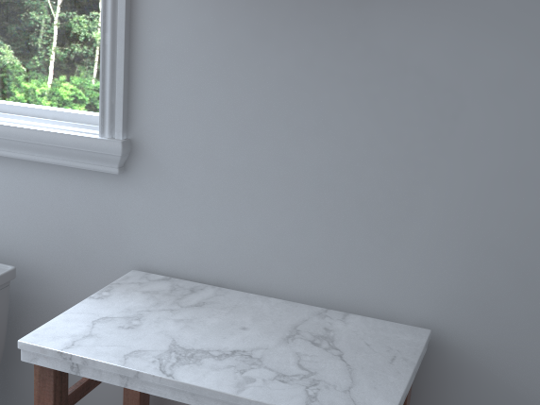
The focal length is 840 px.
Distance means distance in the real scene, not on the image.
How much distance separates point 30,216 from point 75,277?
0.22 meters

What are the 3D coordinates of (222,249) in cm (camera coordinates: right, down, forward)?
(-13, 13, 223)

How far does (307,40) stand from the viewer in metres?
2.03

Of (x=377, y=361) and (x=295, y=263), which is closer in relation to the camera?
(x=377, y=361)

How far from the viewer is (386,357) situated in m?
1.90

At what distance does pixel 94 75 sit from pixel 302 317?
40.9ft

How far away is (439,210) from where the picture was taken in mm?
2017

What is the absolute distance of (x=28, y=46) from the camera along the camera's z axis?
45.2 ft

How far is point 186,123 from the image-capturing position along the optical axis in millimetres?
2186

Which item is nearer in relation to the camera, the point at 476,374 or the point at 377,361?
the point at 377,361

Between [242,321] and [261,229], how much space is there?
267 millimetres

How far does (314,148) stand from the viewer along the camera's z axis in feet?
6.84

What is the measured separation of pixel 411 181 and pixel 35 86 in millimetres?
12719

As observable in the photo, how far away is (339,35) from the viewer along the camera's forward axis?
200cm

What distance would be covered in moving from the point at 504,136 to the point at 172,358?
2.94 feet

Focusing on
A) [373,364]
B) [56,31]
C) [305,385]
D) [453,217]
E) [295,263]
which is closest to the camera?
[305,385]

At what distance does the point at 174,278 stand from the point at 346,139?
620 millimetres

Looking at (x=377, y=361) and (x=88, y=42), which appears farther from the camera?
(x=88, y=42)

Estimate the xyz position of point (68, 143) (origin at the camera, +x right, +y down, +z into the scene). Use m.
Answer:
(-0.55, -0.16, 2.26)

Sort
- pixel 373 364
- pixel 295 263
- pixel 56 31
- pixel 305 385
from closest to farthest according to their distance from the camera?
pixel 305 385 → pixel 373 364 → pixel 295 263 → pixel 56 31

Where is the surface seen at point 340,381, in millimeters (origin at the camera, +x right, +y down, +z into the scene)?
(147, 376, 1768)

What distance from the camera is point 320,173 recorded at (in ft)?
6.87

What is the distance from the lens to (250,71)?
2095 mm
